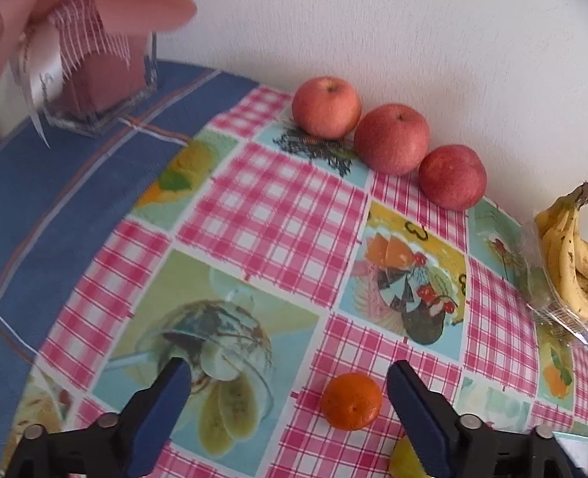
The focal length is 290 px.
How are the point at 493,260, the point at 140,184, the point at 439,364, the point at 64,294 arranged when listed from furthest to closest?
the point at 493,260
the point at 140,184
the point at 439,364
the point at 64,294

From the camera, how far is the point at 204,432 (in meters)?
0.134

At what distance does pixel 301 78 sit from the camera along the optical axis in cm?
32.7

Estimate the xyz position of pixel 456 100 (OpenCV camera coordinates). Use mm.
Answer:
(189, -170, 273)

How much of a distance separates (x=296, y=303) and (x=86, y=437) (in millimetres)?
152

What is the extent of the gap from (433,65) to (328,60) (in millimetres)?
123

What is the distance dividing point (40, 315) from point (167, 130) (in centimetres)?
20.4

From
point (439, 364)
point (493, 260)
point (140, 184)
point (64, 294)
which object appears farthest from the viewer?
point (493, 260)

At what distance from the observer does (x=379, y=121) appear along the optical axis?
0.255 meters

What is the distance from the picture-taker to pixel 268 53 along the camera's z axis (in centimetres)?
31.4

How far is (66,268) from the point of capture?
0.163m

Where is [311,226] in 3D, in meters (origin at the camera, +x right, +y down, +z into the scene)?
(0.014, -0.009, 0.223)

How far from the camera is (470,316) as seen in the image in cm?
21.6

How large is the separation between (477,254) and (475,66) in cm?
21.5

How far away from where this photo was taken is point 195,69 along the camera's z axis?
339 millimetres

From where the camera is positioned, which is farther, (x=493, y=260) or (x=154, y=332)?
(x=493, y=260)

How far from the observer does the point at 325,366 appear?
0.561 ft

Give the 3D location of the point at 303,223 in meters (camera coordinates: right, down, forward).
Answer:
(0.008, -0.012, 0.222)

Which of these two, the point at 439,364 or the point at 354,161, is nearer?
the point at 439,364

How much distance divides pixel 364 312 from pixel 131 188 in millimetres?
209

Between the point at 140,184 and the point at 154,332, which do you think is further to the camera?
the point at 140,184

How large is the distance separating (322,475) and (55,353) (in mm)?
192

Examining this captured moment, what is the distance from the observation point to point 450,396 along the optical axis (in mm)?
175
